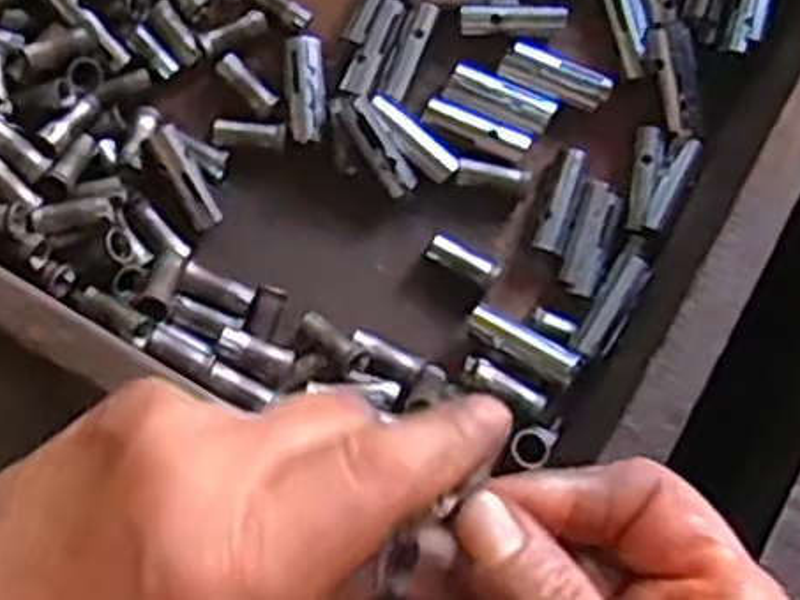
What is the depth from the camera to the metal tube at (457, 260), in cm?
37.2
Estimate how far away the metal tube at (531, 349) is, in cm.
35.7
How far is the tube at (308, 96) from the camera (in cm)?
37.7
